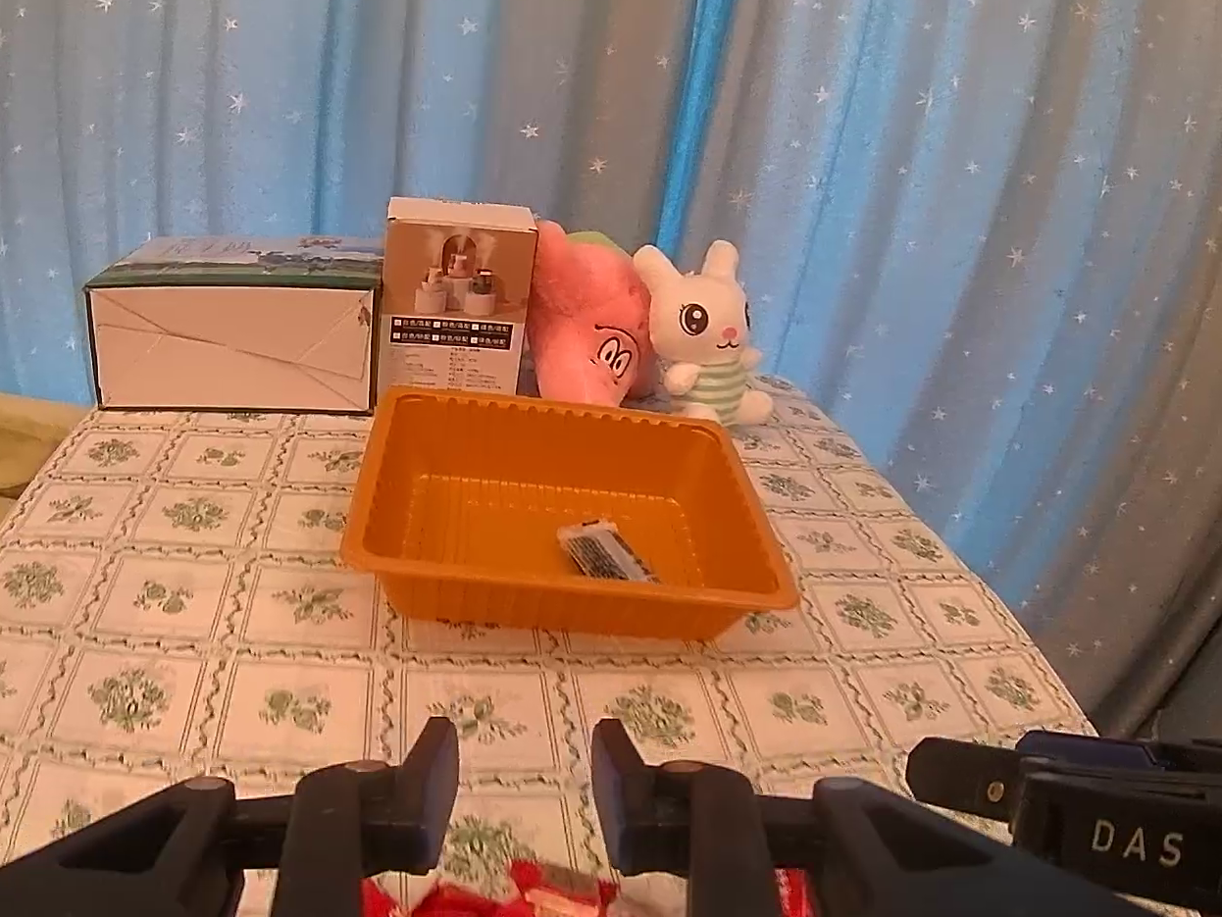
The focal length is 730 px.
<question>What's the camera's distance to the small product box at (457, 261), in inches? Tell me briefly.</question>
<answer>Roughly 23.8 inches.</answer>
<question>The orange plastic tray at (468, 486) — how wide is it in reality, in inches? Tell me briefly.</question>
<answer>Close to 10.8 inches.</answer>
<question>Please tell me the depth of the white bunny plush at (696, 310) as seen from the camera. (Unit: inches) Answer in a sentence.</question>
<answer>It's 25.3 inches away.</answer>
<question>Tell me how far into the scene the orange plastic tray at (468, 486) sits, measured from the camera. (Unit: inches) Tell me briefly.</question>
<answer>Estimated at 22.7 inches.</answer>
